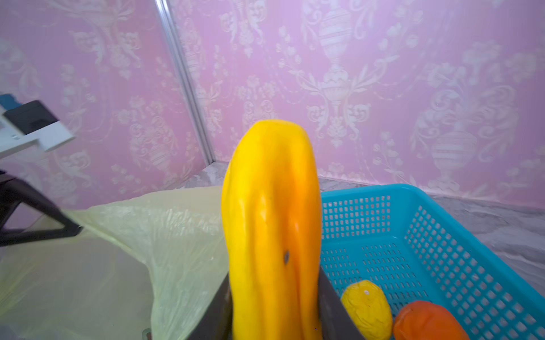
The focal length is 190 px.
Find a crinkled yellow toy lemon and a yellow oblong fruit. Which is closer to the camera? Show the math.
Crinkled yellow toy lemon: at (364, 301), depth: about 25.7 cm
Yellow oblong fruit: at (271, 209), depth: about 7.1 cm
Depths: 7.1 < 25.7
Answer: yellow oblong fruit
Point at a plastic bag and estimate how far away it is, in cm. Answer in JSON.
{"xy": [163, 225], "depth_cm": 23.4}
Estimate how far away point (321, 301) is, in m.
0.076
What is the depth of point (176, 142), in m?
0.799
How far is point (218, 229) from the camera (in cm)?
24.2
